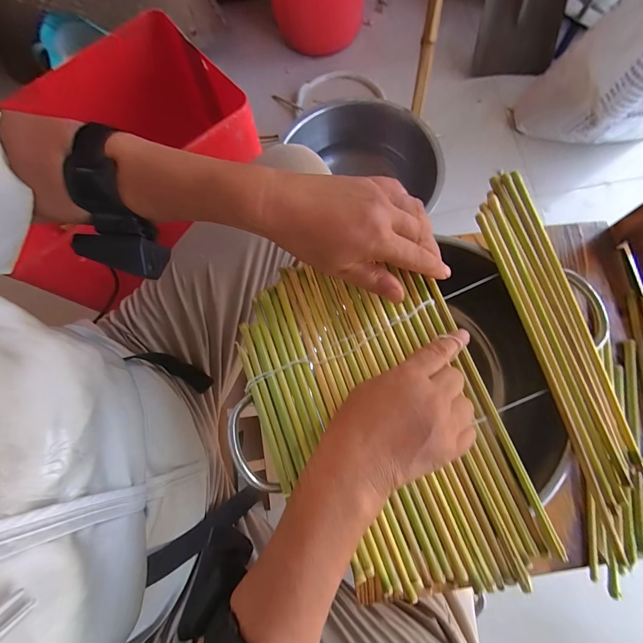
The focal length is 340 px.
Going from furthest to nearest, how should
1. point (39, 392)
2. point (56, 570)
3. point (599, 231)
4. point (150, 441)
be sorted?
point (599, 231)
point (150, 441)
point (39, 392)
point (56, 570)

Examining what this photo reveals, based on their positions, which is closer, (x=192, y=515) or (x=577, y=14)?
(x=192, y=515)

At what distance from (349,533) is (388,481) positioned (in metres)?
0.040

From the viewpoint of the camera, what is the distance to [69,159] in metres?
0.245

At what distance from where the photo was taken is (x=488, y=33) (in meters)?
1.045

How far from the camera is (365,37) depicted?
42.54 inches

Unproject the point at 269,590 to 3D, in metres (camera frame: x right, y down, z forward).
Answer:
(-0.030, 0.161, 0.189)

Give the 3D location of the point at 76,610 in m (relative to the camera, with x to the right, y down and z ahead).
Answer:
(-0.136, 0.162, 0.180)

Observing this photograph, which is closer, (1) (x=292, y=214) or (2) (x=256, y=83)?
(1) (x=292, y=214)

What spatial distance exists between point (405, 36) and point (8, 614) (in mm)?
1426

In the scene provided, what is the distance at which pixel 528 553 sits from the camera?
9.30 inches

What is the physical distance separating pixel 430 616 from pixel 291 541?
0.764 ft

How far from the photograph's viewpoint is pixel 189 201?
25.1cm

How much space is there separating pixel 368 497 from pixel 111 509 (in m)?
0.171

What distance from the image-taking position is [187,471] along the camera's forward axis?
32.1 centimetres

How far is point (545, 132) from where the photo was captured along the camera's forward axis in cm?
90.0

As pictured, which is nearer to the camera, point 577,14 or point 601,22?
point 601,22

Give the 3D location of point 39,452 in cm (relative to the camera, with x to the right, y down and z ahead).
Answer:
(-16.6, 7.9, 19.9)

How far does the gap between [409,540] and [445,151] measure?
109.8 centimetres

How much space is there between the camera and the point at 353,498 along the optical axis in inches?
7.85

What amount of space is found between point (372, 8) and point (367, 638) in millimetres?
1519

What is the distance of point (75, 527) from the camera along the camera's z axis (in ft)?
0.639

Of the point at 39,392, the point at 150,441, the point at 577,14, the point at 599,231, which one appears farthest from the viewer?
the point at 577,14
